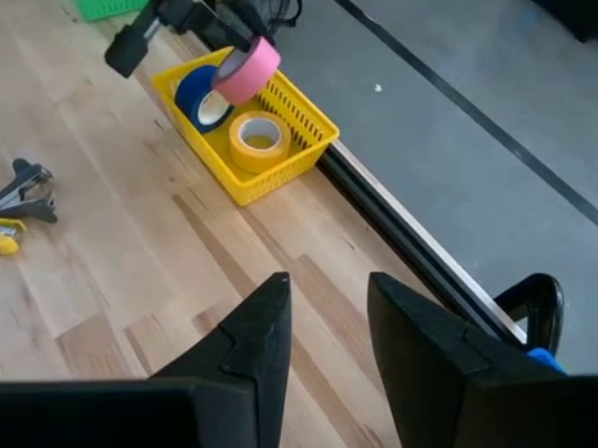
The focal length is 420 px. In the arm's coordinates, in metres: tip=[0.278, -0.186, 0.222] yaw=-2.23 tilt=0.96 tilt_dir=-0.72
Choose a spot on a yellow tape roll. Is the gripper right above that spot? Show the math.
Yellow tape roll: at (259, 131)
Where the gripper would land: (278, 423)
Offset right in the picture ≈ -0.029 m
Offset up in the picture ≈ 0.261 m
Picture right, in the arm's axes = (cos(yaw), sin(yaw)) = (cos(-2.23), sin(-2.23)) = (-0.612, -0.790)
Picture up, in the arm's axes = (-sin(yaw), cos(yaw)) = (0.790, -0.612)
Move = offset right · picture right + offset up · picture up = -0.029 · (-0.612, -0.790) + 0.261 · (0.790, -0.612) = (0.224, -0.137) m
New position = tip + move = (0.278, -0.186) + (0.224, -0.137) = (0.502, -0.323) m
Length of the move = √(0.224² + (-0.137)²) = 0.263 m
Lined up (within 0.02 m)? 0.263 ≥ 0.02, so no
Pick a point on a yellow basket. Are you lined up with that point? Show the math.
Yellow basket: at (280, 99)
Where the gripper would land: (278, 423)
Offset right in the picture ≈ -0.010 m
Offset up in the picture ≈ 0.292 m
Picture right, in the arm's axes = (cos(yaw), sin(yaw)) = (cos(-2.23), sin(-2.23)) = (-0.612, -0.790)
Picture up, in the arm's axes = (-sin(yaw), cos(yaw)) = (0.790, -0.612)
Move = offset right · picture right + offset up · picture up = -0.010 · (-0.612, -0.790) + 0.292 · (0.790, -0.612) = (0.237, -0.171) m
New position = tip + move = (0.278, -0.186) + (0.237, -0.171) = (0.515, -0.357) m
Length of the move = √(0.237² + (-0.171)²) = 0.292 m
Lined up (within 0.02 m)? 0.292 ≥ 0.02, so no
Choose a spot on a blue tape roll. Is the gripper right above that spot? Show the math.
Blue tape roll: at (202, 104)
Where the gripper would land: (278, 423)
Offset right in the picture ≈ -0.084 m
Offset up in the picture ≈ 0.267 m
Picture right, in the arm's axes = (cos(yaw), sin(yaw)) = (cos(-2.23), sin(-2.23)) = (-0.612, -0.790)
Picture up, in the arm's axes = (-sin(yaw), cos(yaw)) = (0.790, -0.612)
Move = offset right · picture right + offset up · picture up = -0.084 · (-0.612, -0.790) + 0.267 · (0.790, -0.612) = (0.262, -0.097) m
New position = tip + move = (0.278, -0.186) + (0.262, -0.097) = (0.540, -0.283) m
Length of the move = √(0.262² + (-0.097)²) = 0.279 m
Lined up (within 0.02 m)? 0.279 ≥ 0.02, so no
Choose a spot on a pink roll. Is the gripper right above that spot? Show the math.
Pink roll: at (245, 70)
Where the gripper would land: (278, 423)
Offset right in the picture ≈ -0.042 m
Offset up in the picture ≈ 0.243 m
Picture right, in the arm's axes = (cos(yaw), sin(yaw)) = (cos(-2.23), sin(-2.23)) = (-0.612, -0.790)
Picture up, in the arm's axes = (-sin(yaw), cos(yaw)) = (0.790, -0.612)
Move = offset right · picture right + offset up · picture up = -0.042 · (-0.612, -0.790) + 0.243 · (0.790, -0.612) = (0.218, -0.116) m
New position = tip + move = (0.278, -0.186) + (0.218, -0.116) = (0.496, -0.302) m
Length of the move = √(0.218² + (-0.116)²) = 0.247 m
Lined up (within 0.02 m)? 0.247 ≥ 0.02, so no
